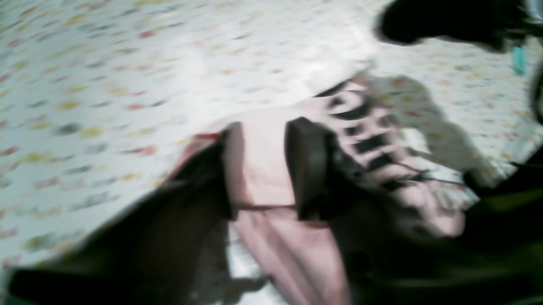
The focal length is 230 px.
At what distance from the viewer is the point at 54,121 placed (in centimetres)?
23.6

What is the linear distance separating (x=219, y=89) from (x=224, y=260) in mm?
198

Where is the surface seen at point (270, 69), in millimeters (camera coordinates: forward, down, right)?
(318, -118, -8)

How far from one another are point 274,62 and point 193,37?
0.378 feet

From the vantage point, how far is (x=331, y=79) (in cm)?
33.2

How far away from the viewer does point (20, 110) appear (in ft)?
0.77

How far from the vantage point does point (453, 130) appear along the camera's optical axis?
330mm

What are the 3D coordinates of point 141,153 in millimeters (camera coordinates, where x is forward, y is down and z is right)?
(242, -2, -141)

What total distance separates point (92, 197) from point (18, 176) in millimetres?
70

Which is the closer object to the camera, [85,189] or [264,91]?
[85,189]

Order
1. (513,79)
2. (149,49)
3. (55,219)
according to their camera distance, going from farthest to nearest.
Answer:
(513,79)
(149,49)
(55,219)

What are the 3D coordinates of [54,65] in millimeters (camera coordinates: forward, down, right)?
(260, -103, -254)

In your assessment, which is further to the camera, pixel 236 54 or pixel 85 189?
pixel 236 54

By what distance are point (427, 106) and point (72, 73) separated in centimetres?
46.6

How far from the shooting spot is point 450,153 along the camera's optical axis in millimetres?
312

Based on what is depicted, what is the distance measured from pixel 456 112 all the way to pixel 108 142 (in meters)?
0.46

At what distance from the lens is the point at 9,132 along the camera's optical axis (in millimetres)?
223

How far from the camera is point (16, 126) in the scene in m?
0.23

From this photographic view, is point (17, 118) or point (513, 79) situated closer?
point (17, 118)

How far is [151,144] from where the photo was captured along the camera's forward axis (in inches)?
9.73

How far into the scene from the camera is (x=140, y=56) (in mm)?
286

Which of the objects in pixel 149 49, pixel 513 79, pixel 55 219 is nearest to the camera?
pixel 55 219

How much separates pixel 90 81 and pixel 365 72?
361 millimetres
